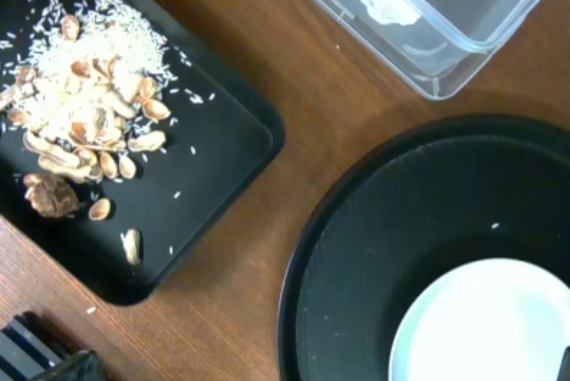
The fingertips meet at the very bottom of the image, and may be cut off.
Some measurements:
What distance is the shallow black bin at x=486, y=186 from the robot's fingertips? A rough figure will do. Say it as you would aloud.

thirty-four centimetres

